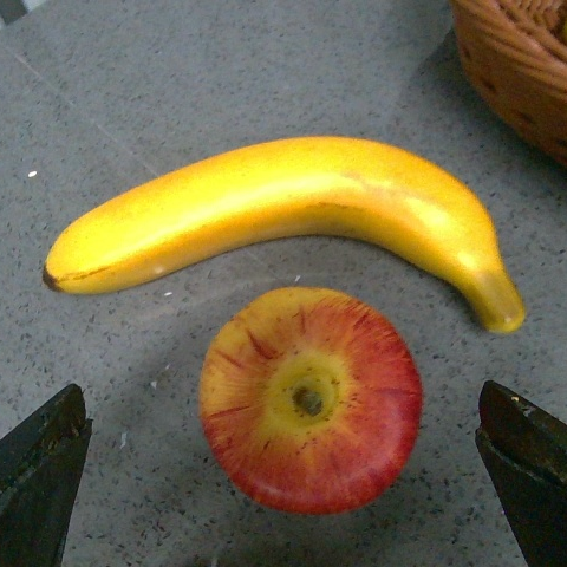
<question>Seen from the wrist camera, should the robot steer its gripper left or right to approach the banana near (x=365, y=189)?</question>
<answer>right</answer>
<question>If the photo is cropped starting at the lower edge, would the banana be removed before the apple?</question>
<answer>no</answer>
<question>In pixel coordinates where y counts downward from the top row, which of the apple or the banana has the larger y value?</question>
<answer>the apple</answer>
